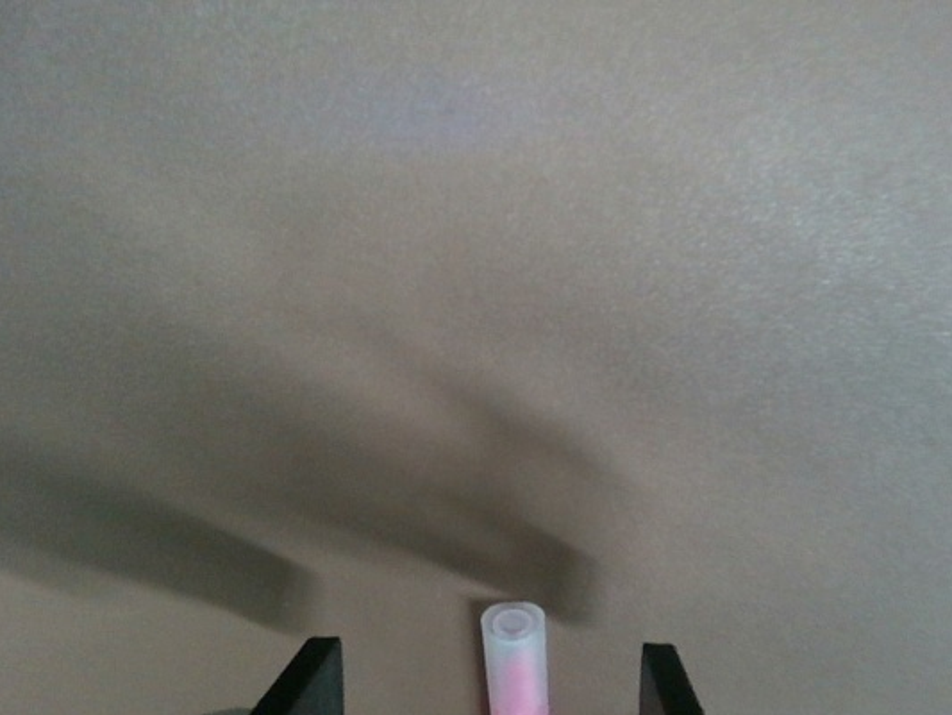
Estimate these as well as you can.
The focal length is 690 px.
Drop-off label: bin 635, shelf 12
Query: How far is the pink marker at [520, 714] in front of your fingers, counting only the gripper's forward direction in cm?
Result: 0.9
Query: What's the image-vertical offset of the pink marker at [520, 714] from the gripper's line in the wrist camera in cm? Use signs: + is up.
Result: -0.8
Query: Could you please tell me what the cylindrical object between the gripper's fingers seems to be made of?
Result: It seems to be made of translucent plastic.
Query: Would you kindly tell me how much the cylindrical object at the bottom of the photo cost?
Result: I'm sorry, but I can't tell its price from the photo.
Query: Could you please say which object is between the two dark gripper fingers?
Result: The pink and whitish cylinder
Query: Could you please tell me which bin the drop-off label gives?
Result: The label gives bin 635.
